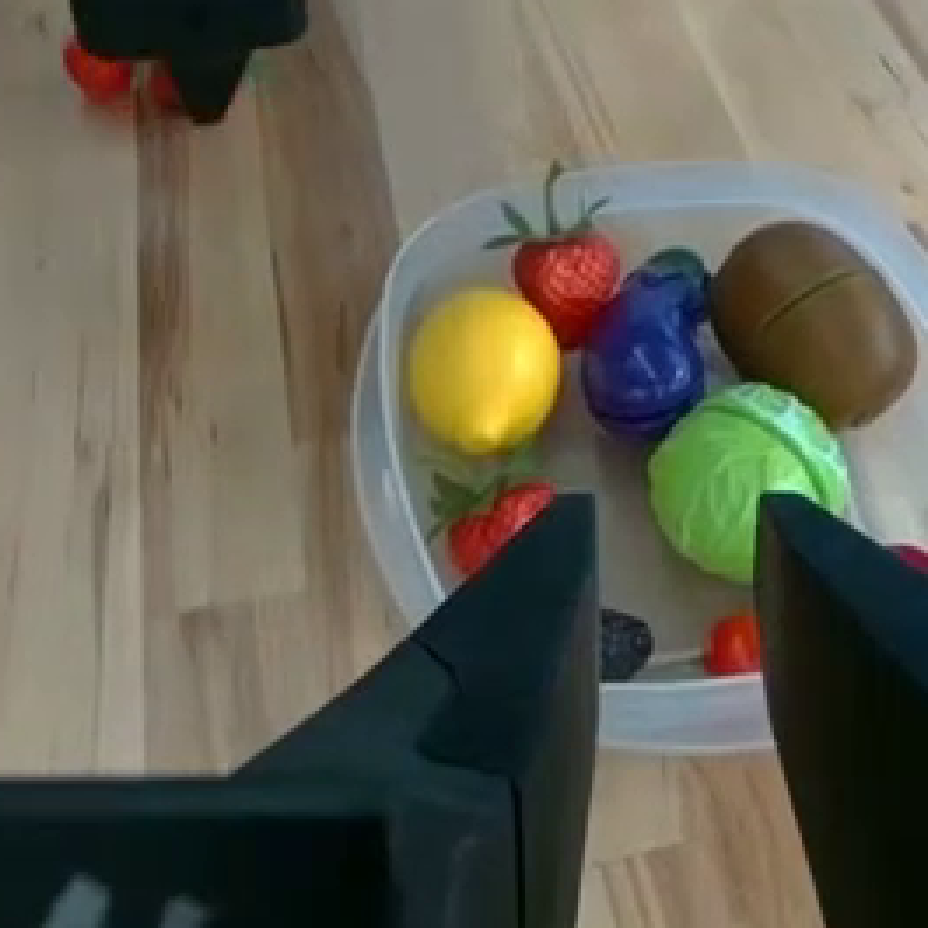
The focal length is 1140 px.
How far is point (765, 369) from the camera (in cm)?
32.5
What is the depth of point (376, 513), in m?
0.33
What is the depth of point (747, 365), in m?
0.33
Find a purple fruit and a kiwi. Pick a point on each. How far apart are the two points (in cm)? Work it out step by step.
Purple fruit: pixel (642, 344), depth: about 31.8 cm
Kiwi: pixel (810, 320), depth: about 31.8 cm
Difference in the image plane: about 4.7 cm
Depth difference = 31.8 - 31.8 = 0.0 cm
Total distance = sqrt(difference in the image plane^2 + depth difference^2) = sqrt(4.7^2 + 0.0^2) = 4.7 cm
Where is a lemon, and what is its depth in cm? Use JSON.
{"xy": [485, 369], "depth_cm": 31.0}
